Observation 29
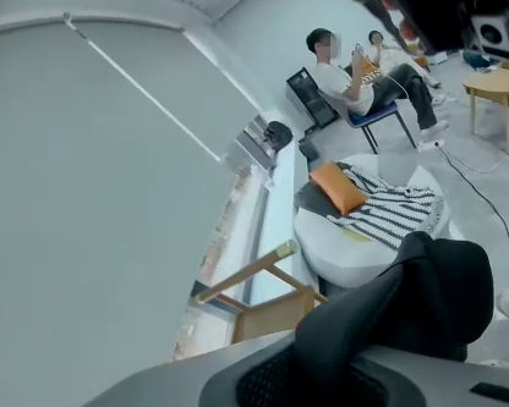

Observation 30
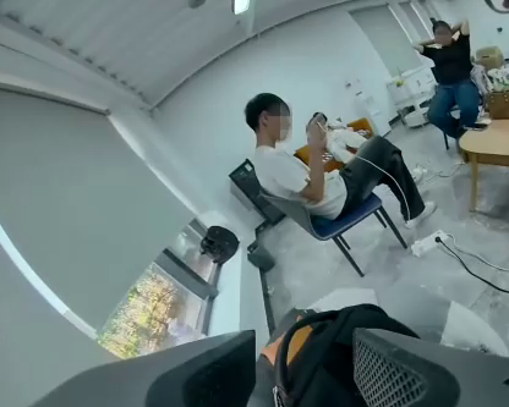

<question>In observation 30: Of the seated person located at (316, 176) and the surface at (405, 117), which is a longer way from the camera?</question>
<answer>The surface at (405, 117) lies farther out.</answer>
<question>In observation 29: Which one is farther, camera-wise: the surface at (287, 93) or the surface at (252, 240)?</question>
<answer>I think the surface at (287, 93).</answer>
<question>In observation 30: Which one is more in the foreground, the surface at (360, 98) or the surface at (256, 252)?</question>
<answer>The surface at (256, 252) sits closer.</answer>
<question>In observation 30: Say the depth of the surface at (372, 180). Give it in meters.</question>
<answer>Approximately 0.96 meters.</answer>
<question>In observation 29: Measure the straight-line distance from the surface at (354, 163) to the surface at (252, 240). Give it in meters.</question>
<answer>Approximately 1.01 meters.</answer>
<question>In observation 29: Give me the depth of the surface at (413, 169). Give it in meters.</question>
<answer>I'd estimate 0.96 meters.</answer>
